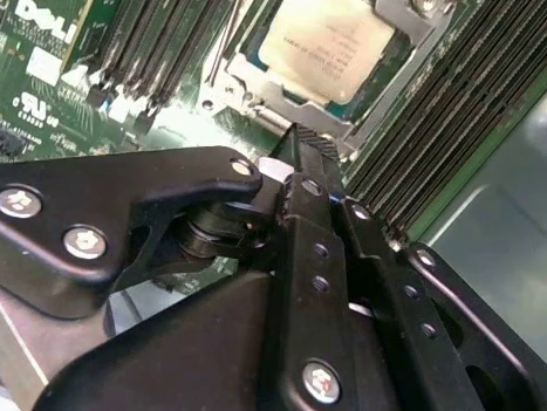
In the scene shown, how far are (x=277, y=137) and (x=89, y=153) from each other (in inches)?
3.38

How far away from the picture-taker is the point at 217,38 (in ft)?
0.605

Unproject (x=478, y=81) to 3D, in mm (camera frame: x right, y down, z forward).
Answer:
(87, -52, 192)

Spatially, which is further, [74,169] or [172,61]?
[172,61]

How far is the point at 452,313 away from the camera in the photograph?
4.41 inches

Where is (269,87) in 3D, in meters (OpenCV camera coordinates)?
(-0.001, -0.049, 0.188)

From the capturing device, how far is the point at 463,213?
0.211 m

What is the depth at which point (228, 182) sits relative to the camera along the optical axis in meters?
0.109

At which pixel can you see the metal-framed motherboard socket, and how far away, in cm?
[241,96], 19.2 cm

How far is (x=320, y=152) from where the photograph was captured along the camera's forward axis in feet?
0.523

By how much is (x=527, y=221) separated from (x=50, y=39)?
203mm

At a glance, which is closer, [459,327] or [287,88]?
[459,327]

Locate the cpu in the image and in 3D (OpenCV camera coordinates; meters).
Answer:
[330, 40], at (0.022, -0.065, 0.178)

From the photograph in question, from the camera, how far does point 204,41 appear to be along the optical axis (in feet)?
0.608

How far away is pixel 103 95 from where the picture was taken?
0.179 m

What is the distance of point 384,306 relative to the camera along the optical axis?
9.5 centimetres

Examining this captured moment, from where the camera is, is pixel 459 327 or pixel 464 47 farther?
pixel 464 47

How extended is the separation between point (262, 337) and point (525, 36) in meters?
0.171

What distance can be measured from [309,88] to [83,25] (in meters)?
0.087
